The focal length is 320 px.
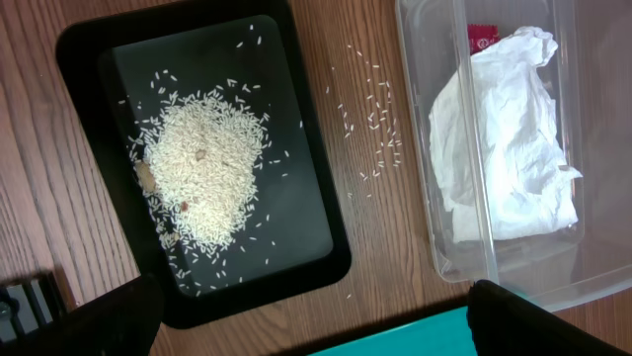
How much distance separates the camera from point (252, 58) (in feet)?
0.986

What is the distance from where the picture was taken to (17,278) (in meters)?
0.301

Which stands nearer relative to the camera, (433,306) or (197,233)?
(197,233)

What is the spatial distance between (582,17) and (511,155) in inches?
7.11

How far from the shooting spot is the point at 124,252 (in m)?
0.312

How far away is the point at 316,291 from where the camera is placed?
1.148ft

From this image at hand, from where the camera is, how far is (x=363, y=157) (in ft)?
1.098

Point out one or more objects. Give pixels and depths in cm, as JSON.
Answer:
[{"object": "red wrapper", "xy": [482, 40], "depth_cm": 28.9}]

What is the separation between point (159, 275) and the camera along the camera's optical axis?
31.5cm

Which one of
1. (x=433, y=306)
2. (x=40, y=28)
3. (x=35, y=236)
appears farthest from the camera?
(x=433, y=306)

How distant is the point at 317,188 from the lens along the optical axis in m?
0.332

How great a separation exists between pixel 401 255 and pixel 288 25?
267 millimetres

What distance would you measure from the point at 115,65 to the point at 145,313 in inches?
10.88

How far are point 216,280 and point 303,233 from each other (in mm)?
101

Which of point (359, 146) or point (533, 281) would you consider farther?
point (533, 281)

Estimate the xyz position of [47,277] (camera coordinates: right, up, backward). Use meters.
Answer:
(-0.258, -0.094, -0.304)

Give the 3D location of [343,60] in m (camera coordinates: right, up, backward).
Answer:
(0.026, 0.117, -0.316)

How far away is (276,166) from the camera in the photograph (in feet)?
1.052
